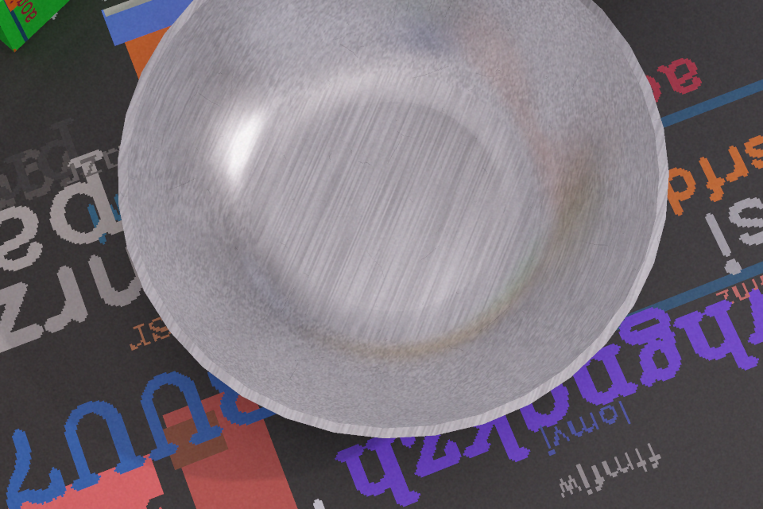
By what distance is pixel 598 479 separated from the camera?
0.514m

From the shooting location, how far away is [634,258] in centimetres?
49.8

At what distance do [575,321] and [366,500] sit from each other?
87 millimetres

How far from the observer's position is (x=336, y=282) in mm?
530

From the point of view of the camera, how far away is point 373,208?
0.538m

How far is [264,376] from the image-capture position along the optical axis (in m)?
0.495

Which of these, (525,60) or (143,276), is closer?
(143,276)

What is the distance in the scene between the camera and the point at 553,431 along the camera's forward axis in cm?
51.9

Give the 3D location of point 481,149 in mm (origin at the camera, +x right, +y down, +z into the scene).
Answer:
(34, -35, 543)

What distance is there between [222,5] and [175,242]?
79mm

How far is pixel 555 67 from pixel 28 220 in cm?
18.3

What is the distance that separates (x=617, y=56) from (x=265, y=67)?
117 mm

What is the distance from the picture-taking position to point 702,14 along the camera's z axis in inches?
22.13

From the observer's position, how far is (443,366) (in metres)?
0.512

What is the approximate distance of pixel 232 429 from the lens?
52.0 cm

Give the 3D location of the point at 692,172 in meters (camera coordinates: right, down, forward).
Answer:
(0.105, -0.028, 0.545)

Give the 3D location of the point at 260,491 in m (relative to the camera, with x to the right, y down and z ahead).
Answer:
(-0.039, 0.076, 0.514)

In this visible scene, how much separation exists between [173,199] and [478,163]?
4.04 inches

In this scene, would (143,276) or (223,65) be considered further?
(223,65)

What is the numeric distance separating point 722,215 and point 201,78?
0.588 ft
